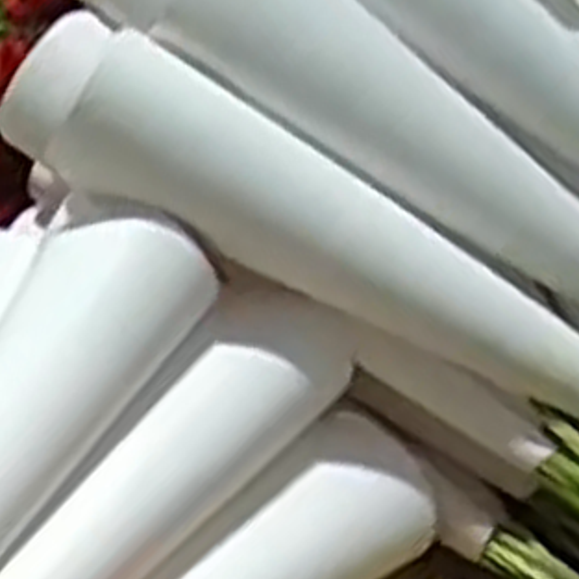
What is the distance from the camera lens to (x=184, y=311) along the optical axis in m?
0.85

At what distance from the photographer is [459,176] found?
2.936 feet

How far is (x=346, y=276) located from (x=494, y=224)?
104mm

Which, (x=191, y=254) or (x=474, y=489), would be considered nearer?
(x=191, y=254)

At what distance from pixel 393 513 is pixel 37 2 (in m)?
0.45

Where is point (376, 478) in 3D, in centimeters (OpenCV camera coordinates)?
(5.4, 11.7, 91.5)

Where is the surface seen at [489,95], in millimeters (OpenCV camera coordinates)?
(120, -117, 916)

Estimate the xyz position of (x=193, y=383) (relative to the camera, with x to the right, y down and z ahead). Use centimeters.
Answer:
(-5.7, 5.6, 86.8)

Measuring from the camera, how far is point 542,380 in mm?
898

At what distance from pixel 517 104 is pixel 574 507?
0.811 feet

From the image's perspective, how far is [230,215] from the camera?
2.816 ft

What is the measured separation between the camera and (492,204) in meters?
0.91

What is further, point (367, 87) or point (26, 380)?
point (367, 87)

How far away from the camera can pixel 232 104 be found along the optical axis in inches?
33.25

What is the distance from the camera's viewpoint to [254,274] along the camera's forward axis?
0.87 metres

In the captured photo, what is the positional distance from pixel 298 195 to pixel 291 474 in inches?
6.79

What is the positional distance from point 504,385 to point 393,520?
11.0cm

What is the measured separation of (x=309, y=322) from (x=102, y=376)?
0.443ft

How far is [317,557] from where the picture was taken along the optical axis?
92.6 cm

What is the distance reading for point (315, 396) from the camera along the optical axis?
0.90 meters

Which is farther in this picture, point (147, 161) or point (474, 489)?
point (474, 489)
